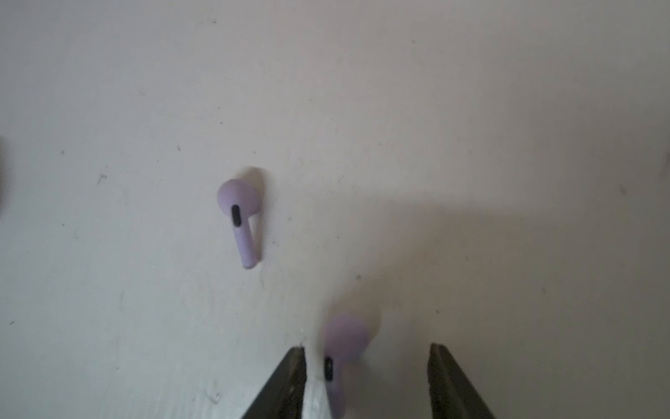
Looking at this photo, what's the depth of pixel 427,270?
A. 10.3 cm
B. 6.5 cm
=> A
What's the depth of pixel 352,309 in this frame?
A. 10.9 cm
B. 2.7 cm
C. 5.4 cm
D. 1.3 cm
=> A
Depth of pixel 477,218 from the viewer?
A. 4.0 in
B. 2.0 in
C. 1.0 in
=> A
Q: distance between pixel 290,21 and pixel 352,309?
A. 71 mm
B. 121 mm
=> B
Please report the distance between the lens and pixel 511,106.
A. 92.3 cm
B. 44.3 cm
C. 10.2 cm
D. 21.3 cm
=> C
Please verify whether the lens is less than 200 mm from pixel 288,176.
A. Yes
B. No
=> A
